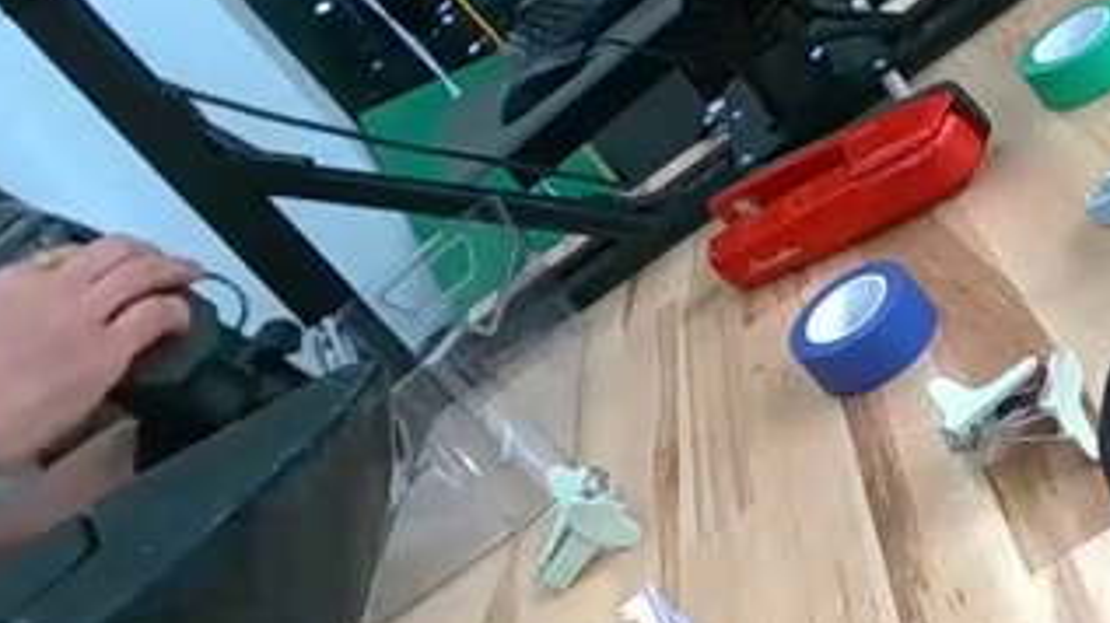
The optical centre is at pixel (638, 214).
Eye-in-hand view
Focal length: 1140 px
Q: With the camera at the origin and axes x forward, y right, z down, what are the coordinates of the green tape roll in centimetres?
A: (55.1, 20.4, -7.4)
Q: In centimetres, what is the displacement from the camera's optical center to the red stapler? Use the axes x forward, y right, z down.
A: (58.1, 11.6, -2.4)
